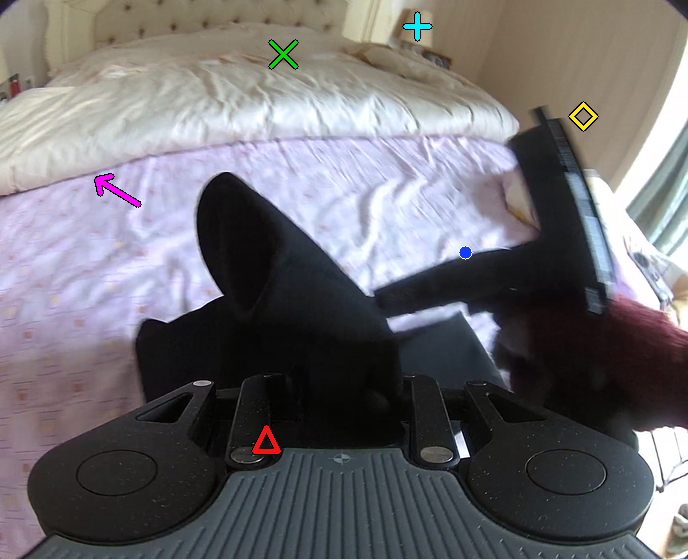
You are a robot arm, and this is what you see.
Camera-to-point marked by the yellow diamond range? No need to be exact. 118 cm
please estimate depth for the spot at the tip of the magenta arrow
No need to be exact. 45 cm
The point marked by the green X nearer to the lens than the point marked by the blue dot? No
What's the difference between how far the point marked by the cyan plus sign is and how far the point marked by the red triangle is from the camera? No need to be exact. 130 cm
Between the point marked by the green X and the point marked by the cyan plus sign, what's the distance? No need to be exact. 97 cm
